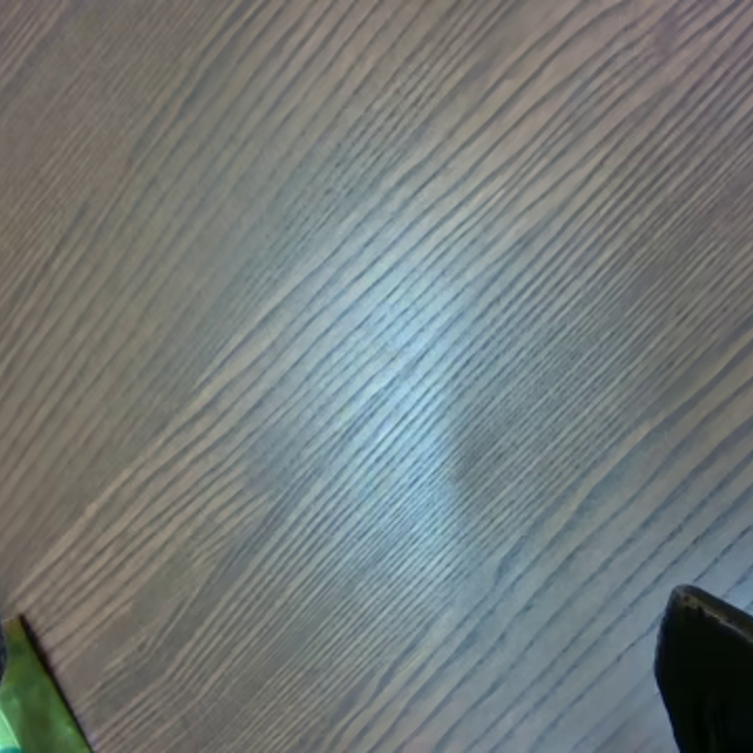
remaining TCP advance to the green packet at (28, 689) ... 196 millimetres
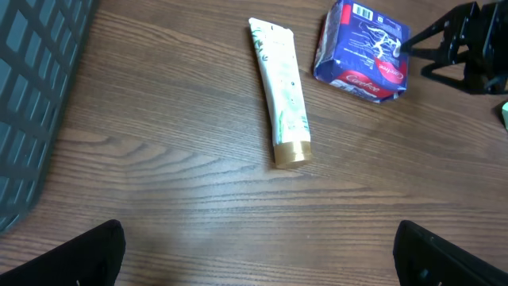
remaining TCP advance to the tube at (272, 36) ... 315 millimetres
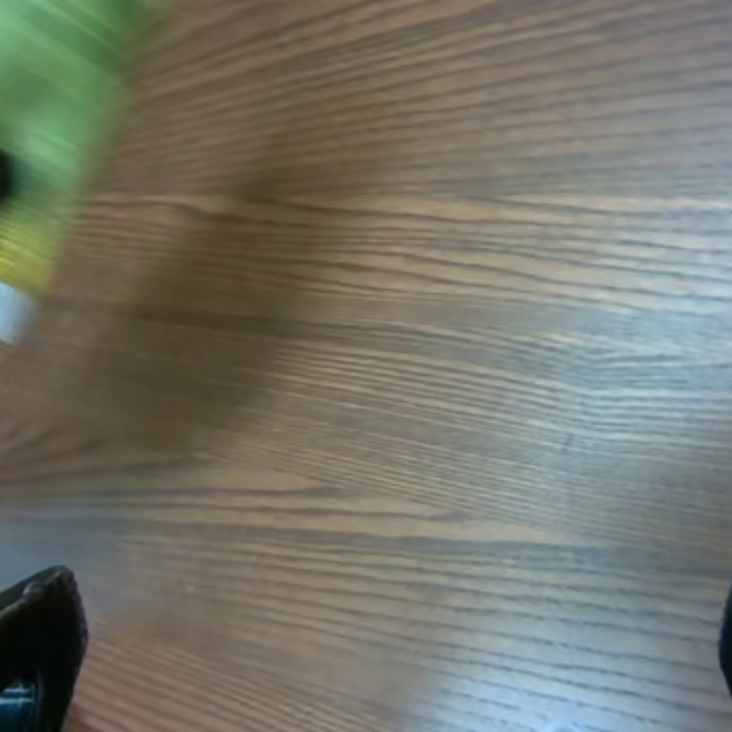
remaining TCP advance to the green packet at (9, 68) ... 141 millimetres
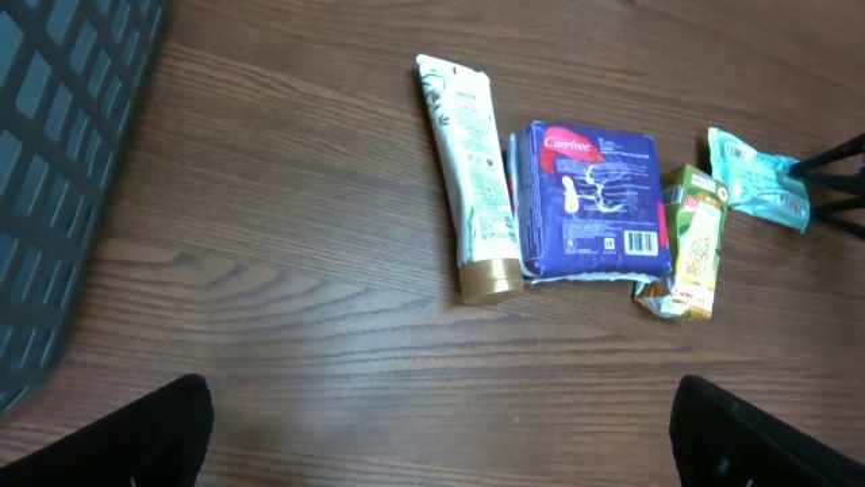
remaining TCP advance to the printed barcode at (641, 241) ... 245 millimetres
